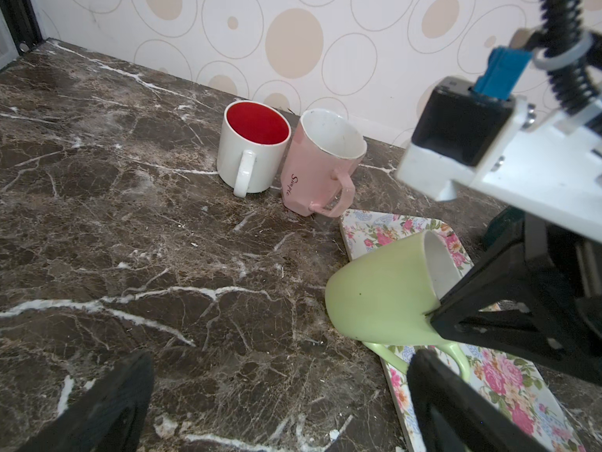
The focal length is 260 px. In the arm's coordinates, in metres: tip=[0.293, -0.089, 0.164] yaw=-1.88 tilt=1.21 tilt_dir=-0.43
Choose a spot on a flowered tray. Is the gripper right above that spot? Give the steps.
Flowered tray: at (506, 379)
Going straight down, the gripper lands at: (216, 418)
Offset right in the image ~ 0.331 m
Offset up in the image ~ 0.044 m
Image right, in the arm's axes = (cos(yaw), sin(yaw)) = (cos(-1.88), sin(-1.88)) = (-0.304, -0.953)
Image up, in the arm's axes = (-sin(yaw), cos(yaw)) = (0.953, -0.304)
Move = offset right * image right + offset up * image up = 0.331 * (-0.304, -0.953) + 0.044 * (0.953, -0.304) = (-0.059, -0.329) m
Goal = tip + move = (0.293, -0.089) + (-0.059, -0.329) = (0.234, -0.418) m
Length of the move = sqrt((-0.059)**2 + (-0.329)**2) = 0.334 m
Lined up (within 0.02 m)? 0.334 >= 0.02, so no
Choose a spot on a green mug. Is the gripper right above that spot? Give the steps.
Green mug: at (387, 288)
Going straight down, the gripper lands at: (216, 418)
Offset right in the image ~ 0.105 m
Offset up in the image ~ 0.070 m
Image right, in the arm's axes = (cos(yaw), sin(yaw)) = (cos(-1.88), sin(-1.88)) = (-0.304, -0.953)
Image up, in the arm's axes = (-sin(yaw), cos(yaw)) = (0.953, -0.304)
Move = offset right * image right + offset up * image up = 0.105 * (-0.304, -0.953) + 0.070 * (0.953, -0.304) = (0.035, -0.121) m
Goal = tip + move = (0.293, -0.089) + (0.035, -0.121) = (0.328, -0.210) m
Length of the move = sqrt(0.035**2 + (-0.121)**2) = 0.126 m
Lined up (within 0.02 m)? 0.126 >= 0.02, so no
